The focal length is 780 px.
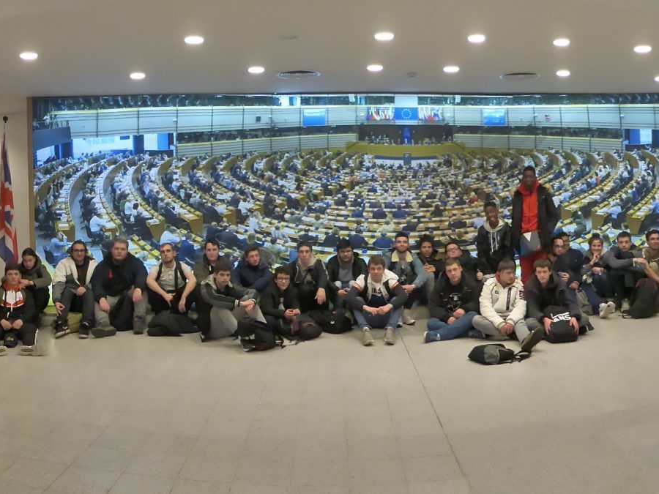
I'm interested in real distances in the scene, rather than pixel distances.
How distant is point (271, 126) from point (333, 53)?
3128 millimetres

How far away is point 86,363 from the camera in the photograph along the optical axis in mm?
7054

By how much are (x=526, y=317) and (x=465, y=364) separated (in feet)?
3.84

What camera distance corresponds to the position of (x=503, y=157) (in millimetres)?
11031

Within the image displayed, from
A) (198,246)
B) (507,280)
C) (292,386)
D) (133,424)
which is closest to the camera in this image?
(133,424)

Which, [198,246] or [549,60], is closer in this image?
[549,60]

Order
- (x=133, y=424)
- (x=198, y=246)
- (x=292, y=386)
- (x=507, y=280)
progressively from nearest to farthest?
1. (x=133, y=424)
2. (x=292, y=386)
3. (x=507, y=280)
4. (x=198, y=246)

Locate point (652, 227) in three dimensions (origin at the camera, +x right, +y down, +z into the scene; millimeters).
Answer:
(4670, -286, 11295)

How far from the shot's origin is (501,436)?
496 centimetres

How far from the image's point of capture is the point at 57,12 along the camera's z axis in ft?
18.2

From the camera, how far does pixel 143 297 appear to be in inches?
332

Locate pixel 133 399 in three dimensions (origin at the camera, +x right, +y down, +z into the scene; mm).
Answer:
(-1487, 1161, 5896)

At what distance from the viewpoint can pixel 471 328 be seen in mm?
7822

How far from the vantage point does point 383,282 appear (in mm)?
8170

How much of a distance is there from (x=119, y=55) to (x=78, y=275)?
2.58m

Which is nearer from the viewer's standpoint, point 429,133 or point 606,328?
point 606,328

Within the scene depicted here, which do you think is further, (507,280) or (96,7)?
(507,280)

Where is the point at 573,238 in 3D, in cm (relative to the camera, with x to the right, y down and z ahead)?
(344, -11, 1100)

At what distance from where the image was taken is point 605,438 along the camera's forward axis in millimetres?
4829

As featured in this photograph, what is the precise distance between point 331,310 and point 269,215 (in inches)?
101

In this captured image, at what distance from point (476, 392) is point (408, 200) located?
509 centimetres

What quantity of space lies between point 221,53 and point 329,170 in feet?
11.7

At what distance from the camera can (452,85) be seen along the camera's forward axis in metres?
9.96
